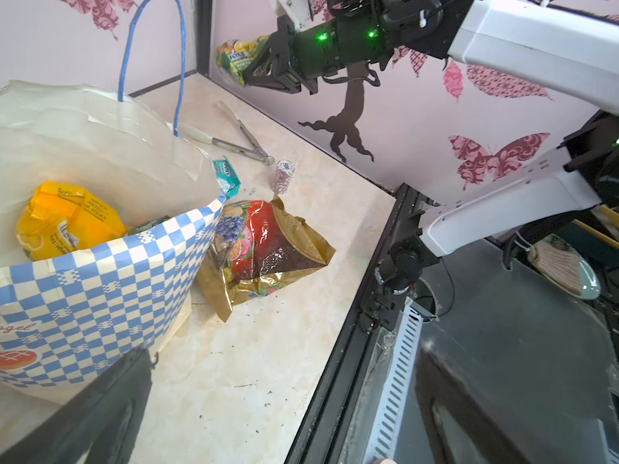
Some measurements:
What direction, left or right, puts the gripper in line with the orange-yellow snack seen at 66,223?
Left
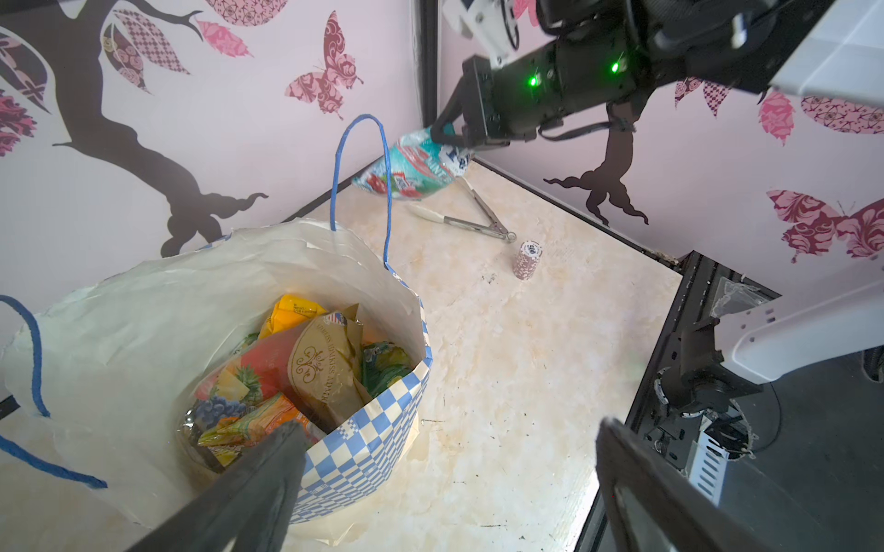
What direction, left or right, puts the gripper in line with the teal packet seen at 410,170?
Left
